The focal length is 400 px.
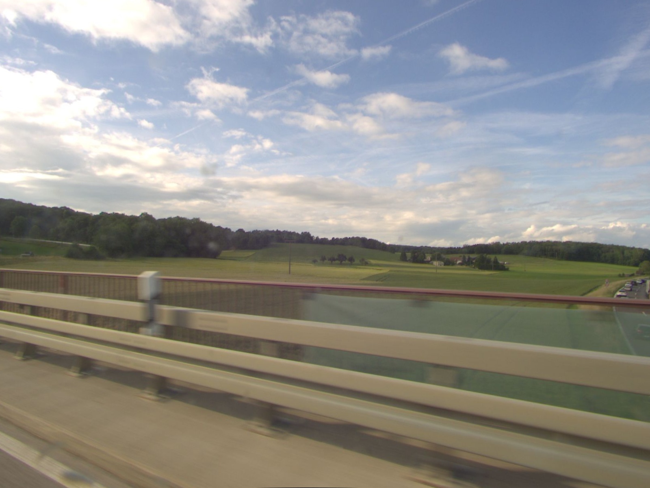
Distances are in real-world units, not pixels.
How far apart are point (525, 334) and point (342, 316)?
65.4ft

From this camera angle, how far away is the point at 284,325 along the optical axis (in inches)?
1663

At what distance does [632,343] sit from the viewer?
132ft

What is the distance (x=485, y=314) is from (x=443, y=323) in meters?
12.9

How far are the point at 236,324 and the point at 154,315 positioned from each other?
129ft

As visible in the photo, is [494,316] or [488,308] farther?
[488,308]

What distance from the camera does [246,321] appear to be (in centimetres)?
4348

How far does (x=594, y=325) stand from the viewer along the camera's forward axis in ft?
154

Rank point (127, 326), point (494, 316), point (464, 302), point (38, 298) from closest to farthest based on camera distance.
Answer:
point (38, 298) < point (127, 326) < point (494, 316) < point (464, 302)

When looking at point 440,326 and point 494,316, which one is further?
point 494,316

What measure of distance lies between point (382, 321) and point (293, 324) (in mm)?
10740

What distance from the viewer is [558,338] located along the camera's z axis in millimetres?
38823

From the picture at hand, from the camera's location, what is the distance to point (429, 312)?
2200 inches

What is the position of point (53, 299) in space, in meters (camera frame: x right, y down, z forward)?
(-3.27, 0.64, 4.64)

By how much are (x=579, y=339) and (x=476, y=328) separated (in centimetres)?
934

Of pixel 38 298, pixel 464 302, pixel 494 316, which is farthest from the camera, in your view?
pixel 464 302

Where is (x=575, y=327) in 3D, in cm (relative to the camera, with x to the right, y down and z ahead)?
(2974, 944, 4886)

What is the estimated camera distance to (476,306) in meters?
67.4

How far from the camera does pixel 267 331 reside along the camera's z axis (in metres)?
39.1

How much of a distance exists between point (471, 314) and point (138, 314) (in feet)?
183

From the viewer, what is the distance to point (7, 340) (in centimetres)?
562

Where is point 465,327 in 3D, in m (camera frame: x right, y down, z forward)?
(15.13, 8.65, 43.83)
